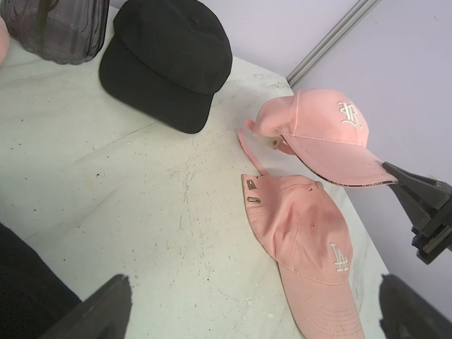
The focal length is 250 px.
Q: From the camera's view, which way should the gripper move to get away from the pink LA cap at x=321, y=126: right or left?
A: left
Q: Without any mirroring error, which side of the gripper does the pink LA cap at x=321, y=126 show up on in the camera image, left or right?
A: right
